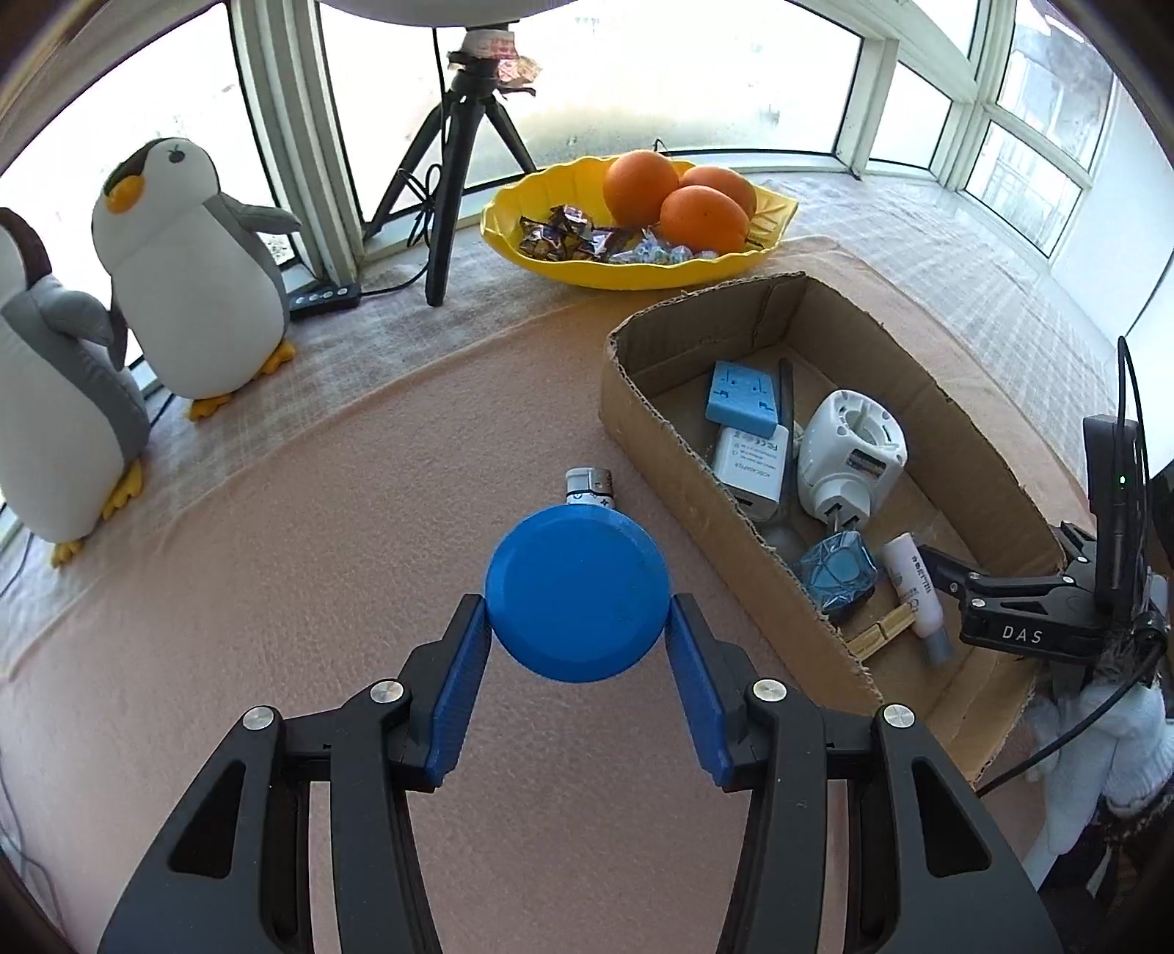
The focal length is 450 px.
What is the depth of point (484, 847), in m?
0.14
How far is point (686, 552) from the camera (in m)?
0.21
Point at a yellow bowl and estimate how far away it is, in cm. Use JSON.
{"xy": [573, 268], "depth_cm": 25.9}
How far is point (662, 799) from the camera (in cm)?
15.4
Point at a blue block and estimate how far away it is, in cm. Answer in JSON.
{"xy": [742, 397], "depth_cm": 22.0}
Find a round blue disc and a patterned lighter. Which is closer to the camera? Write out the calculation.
Round blue disc: pixel (577, 591), depth ~ 10.9 cm
Patterned lighter: pixel (588, 486), depth ~ 21.9 cm
Comparison: 10.9 < 21.9
Closer to the camera: round blue disc
